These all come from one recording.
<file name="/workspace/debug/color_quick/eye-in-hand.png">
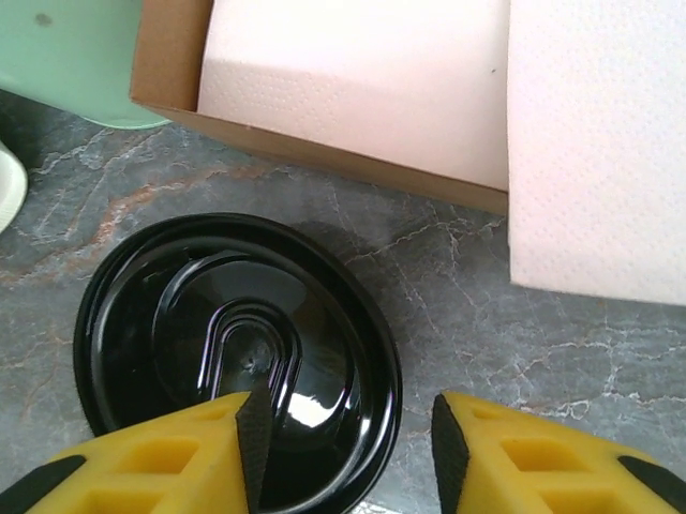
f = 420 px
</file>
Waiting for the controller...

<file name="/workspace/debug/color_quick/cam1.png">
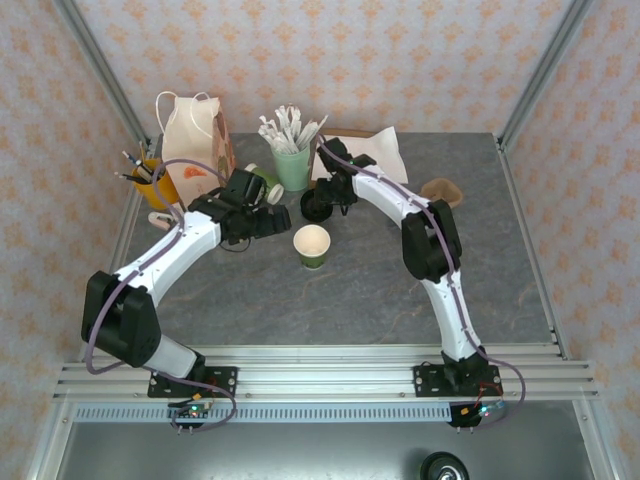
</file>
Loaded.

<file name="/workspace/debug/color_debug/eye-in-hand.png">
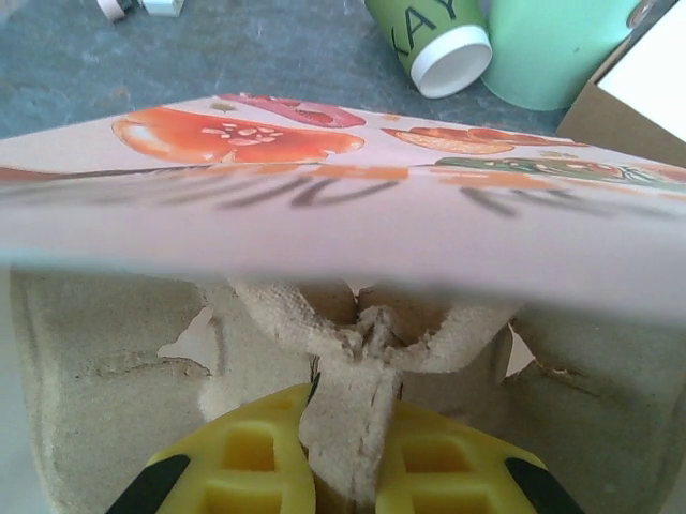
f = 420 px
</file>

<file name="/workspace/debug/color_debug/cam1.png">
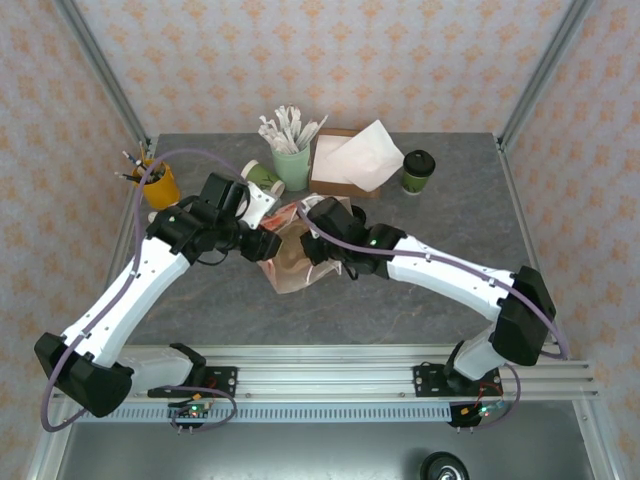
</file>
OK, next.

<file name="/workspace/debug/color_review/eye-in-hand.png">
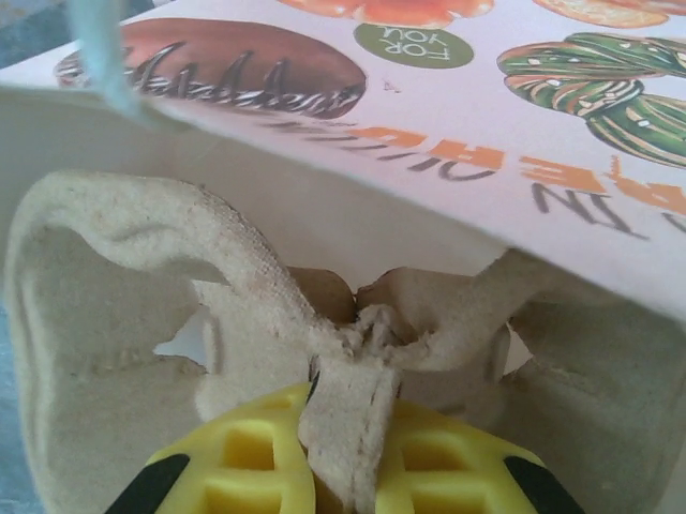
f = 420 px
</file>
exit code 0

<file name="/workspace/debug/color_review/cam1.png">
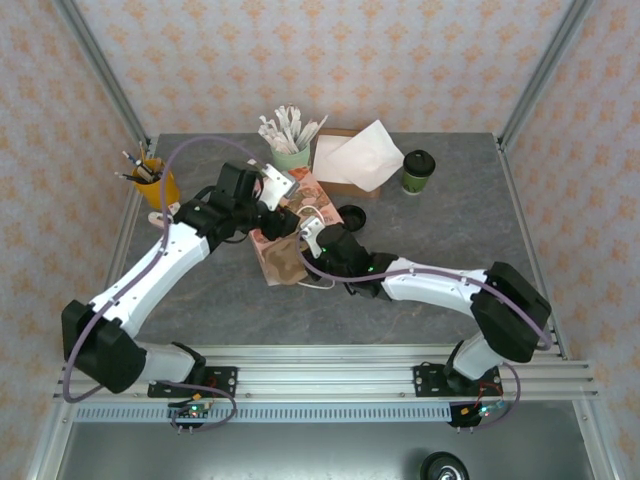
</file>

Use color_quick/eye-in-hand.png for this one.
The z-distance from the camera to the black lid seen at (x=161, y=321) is 12.5 cm.
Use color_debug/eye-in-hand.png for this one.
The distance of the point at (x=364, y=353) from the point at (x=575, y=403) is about 7.3 cm.
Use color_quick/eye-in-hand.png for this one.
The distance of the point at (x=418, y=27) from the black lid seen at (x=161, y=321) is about 10.6 cm.
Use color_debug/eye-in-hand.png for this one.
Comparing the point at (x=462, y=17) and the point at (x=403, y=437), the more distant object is the point at (x=462, y=17).
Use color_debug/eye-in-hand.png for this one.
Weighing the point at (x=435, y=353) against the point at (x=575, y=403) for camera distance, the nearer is the point at (x=435, y=353).
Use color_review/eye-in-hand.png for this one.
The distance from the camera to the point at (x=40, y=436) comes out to 10.3 cm.
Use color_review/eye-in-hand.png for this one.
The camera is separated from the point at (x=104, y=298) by 10.3 cm.
